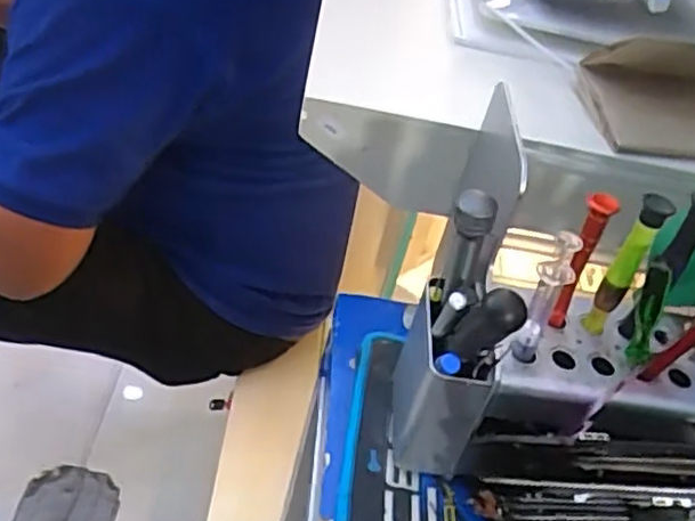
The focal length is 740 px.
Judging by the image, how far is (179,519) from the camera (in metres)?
1.269

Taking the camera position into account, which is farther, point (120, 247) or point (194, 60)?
point (120, 247)

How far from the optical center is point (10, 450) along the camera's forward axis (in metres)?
1.415

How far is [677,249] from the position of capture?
347mm

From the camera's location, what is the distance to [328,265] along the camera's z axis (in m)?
0.920

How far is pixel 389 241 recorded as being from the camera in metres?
1.119

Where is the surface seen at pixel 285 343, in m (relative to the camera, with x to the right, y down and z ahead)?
(-0.084, 0.114, 1.026)

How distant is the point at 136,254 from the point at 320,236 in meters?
0.216

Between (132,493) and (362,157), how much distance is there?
106.0cm

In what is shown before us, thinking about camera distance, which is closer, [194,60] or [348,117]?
[348,117]

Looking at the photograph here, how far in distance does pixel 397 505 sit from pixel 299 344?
683 mm

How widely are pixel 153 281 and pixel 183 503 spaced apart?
1.792ft

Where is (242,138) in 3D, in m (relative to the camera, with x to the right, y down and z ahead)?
(-0.111, -0.131, 0.793)

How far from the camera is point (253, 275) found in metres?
0.920

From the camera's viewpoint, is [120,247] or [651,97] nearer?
[651,97]

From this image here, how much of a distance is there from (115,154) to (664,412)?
1.807ft

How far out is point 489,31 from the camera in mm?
553

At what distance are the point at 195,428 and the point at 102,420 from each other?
198 millimetres

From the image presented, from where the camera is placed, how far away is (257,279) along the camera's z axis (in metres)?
0.925

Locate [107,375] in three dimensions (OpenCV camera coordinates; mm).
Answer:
(-438, 211, 1384)

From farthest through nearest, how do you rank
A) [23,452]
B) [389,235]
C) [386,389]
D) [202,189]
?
1. [23,452]
2. [389,235]
3. [202,189]
4. [386,389]

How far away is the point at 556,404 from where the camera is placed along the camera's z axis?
355mm

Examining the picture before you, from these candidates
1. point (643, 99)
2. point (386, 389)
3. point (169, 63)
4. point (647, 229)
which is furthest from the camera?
point (169, 63)
